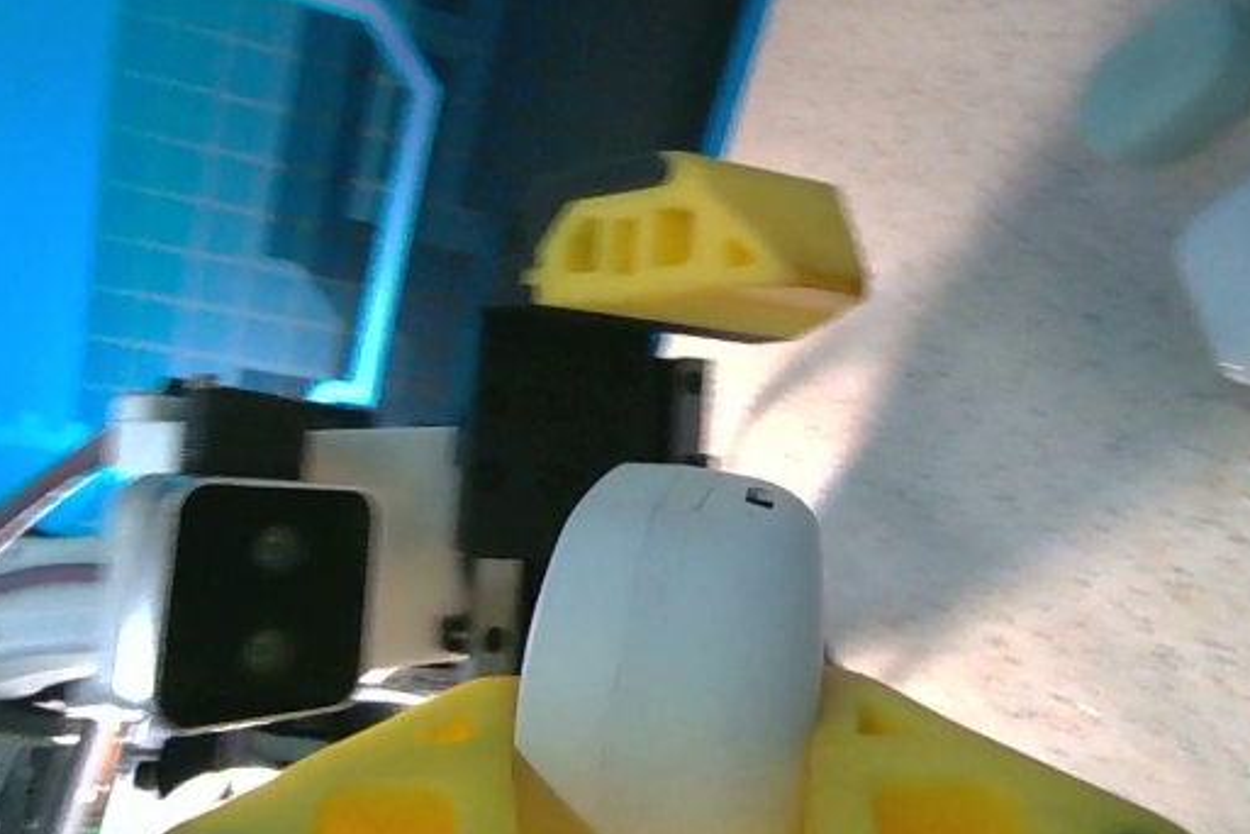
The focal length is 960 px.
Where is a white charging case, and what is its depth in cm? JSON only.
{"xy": [661, 615], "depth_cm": 8.0}
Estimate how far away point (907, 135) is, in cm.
47.2
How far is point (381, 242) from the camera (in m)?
0.70
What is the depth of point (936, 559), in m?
0.40
